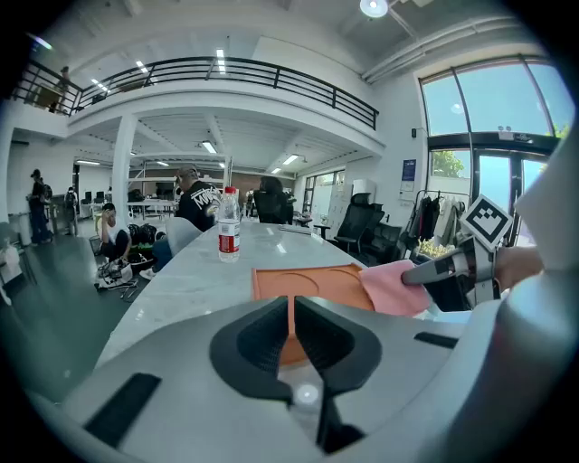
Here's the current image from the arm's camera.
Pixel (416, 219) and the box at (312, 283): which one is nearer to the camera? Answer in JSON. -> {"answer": "box at (312, 283)"}
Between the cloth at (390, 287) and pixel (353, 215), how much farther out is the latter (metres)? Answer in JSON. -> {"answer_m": 1.43}
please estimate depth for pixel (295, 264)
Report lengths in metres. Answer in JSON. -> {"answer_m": 0.45}
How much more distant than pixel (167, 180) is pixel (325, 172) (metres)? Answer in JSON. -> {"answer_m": 2.85}
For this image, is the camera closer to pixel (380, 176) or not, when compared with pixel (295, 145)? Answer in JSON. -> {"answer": true}
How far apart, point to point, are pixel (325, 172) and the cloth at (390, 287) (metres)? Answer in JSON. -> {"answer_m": 5.08}
